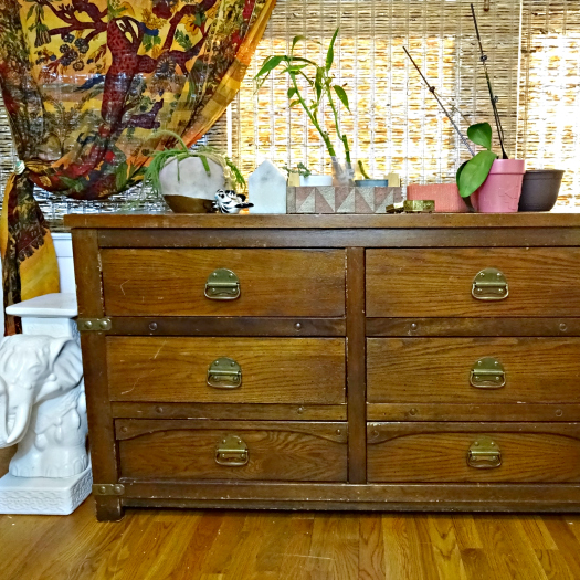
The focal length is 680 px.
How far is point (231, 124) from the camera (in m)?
1.961
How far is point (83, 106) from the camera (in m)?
1.847
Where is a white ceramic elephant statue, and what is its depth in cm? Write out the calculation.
Pixel: (37, 406)
Opposite edges: (24, 335), (48, 476)
Size in pixels = sqrt((48 - 24)^2 + (476 - 335)^2) = 143 px
Actual size ≈ 33.8 cm
Distance from the camera = focal length * actual size / size in pixels = 680 * 33.8 / 143 = 160.7 cm
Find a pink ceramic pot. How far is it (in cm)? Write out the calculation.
Pixel: (440, 197)
Opposite edges: (406, 188), (470, 208)
Size in pixels = sqrt((470 - 406)^2 + (208 - 188)^2) = 67 px
Actual size ≈ 16.1 cm
Distance from the camera = focal length * actual size / size in pixels = 680 * 16.1 / 67 = 163.4 cm
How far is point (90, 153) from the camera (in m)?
1.848
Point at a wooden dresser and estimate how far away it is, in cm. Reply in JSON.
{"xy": [361, 359], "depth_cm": 151.0}
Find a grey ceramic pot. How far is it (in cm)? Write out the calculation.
Pixel: (540, 189)
Opposite edges: (522, 210), (557, 169)
Size in pixels = sqrt((557 - 522)^2 + (210 - 169)^2) = 54 px
Actual size ≈ 12.6 cm
Distance from the camera = focal length * actual size / size in pixels = 680 * 12.6 / 54 = 158.7 cm
